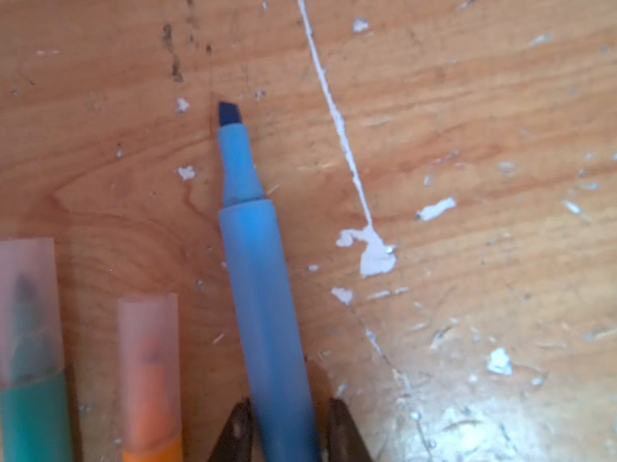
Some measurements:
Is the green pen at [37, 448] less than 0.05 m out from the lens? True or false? False.
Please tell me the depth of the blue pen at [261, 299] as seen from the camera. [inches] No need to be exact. 3 in.
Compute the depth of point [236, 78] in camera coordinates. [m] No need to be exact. The camera is 0.10 m from point [236, 78].
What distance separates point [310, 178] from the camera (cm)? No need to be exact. Its depth is about 10 cm.
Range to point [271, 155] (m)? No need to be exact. Depth: 0.10 m.
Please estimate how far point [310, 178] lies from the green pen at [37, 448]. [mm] They're about 100 mm apart.
